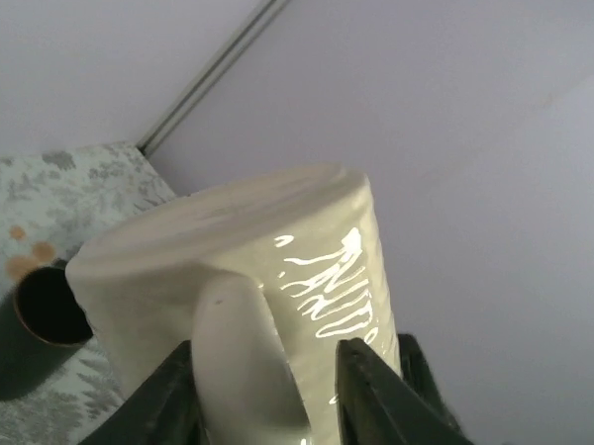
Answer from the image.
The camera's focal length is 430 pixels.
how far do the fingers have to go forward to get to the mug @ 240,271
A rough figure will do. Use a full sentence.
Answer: Only counting the approach direction, the mug @ 240,271 is forward of the fingertip plane by 14 millimetres.
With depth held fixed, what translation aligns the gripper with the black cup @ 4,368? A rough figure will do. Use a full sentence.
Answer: Aligning the claw with the black cup @ 4,368 in the gripper's frame takes 232 millimetres to the left and 214 millimetres down.
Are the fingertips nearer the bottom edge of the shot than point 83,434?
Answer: No.
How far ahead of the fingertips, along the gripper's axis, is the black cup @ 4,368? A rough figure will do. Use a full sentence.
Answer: The along-axis distance from the fingertips to the black cup @ 4,368 works out to 202 millimetres.
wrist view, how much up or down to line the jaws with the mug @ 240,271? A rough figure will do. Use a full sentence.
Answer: In the end effector frame, the vertical misalignment between the approach axis and the mug @ 240,271 is 14 millimetres up.
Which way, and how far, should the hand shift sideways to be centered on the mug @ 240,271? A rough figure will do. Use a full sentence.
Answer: The left/right gap between the gripper fingers and the mug @ 240,271 measures 8 millimetres to the left.
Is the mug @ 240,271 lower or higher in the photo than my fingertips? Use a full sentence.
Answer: The mug @ 240,271 is higher in the photo.
